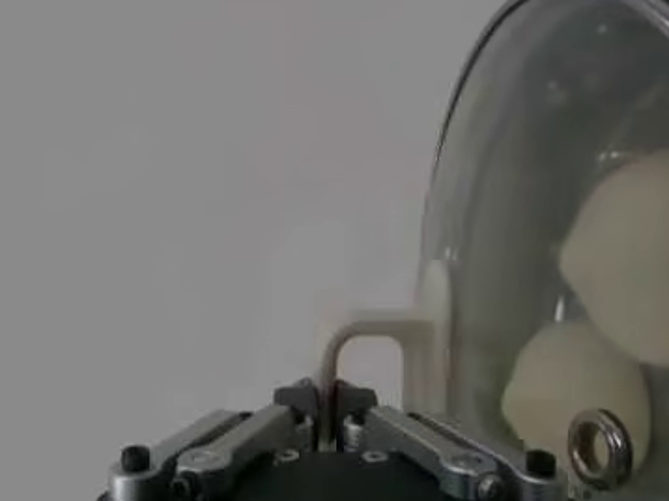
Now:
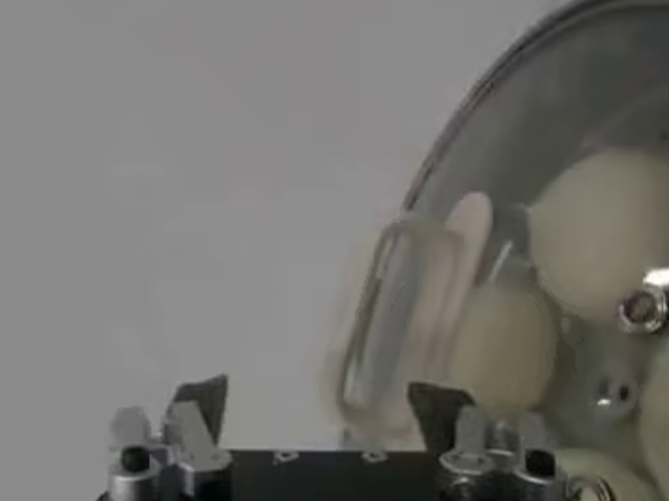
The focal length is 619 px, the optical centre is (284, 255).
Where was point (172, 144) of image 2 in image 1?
[198, 221]
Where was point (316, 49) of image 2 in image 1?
[307, 65]
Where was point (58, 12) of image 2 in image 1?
[50, 138]
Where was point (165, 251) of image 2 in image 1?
[227, 329]
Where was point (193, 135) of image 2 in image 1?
[215, 204]
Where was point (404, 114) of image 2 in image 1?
[423, 92]
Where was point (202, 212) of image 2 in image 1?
[250, 276]
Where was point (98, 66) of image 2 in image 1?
[103, 174]
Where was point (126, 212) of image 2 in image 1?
[177, 305]
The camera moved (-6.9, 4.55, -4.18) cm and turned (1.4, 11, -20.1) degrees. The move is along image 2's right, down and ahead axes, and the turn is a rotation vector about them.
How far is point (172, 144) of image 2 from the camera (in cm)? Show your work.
Same point in image 1: (198, 221)
Lens distortion: small
With the camera's turn undone = (198, 221) rotated by (-1.4, -11, 20.1) degrees = (90, 185)
Shift in x = 90 − 172 = -82 px
Pixels from centre = 90 − 284 = -194 px
Depth = (focal length × move right − pixels from centre × move ahead) ÷ shift = (619 × (-6.9) − (-194) × (-4.18)) ÷ (-82) = (-4271.1 − 810.92) ÷ (-82) = -5082.02 ÷ (-82) = 62.0 cm
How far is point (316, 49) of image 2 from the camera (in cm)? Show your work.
Same point in image 1: (307, 65)
Lens distortion: small
With the camera's turn undone = (307, 65) rotated by (-1.4, -11, 20.1) degrees = (252, 80)
Shift in x = 252 − 316 = -64 px
Pixels from centre = 252 − 284 = -32 px
Depth = (focal length × move right − pixels from centre × move ahead) ÷ shift = (619 × (-6.9) − (-32) × (-4.18)) ÷ (-64) = (-4271.1 − 133.76) ÷ (-64) = -4404.86 ÷ (-64) = 68.8 cm
